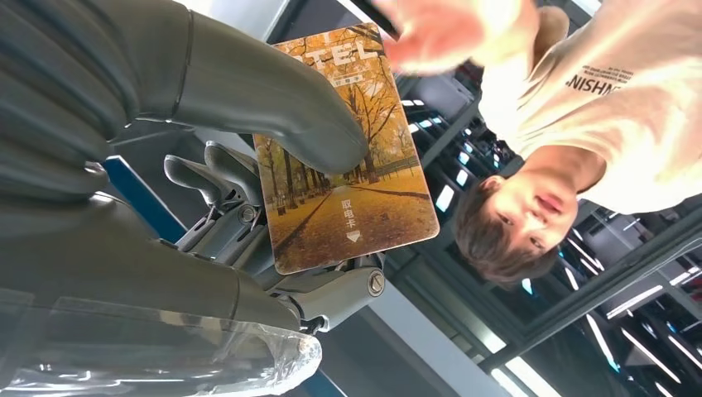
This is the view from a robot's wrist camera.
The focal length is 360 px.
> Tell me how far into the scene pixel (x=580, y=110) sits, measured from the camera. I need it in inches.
approx. 24.5 inches
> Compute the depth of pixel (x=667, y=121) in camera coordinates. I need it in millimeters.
approx. 581 millimeters
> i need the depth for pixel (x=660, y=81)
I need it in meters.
approx. 0.570 meters
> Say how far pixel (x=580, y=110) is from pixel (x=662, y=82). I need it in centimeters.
approx. 11.6 centimeters
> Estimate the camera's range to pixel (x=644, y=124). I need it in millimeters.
approx. 594 millimeters
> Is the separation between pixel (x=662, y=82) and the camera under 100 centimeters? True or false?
true
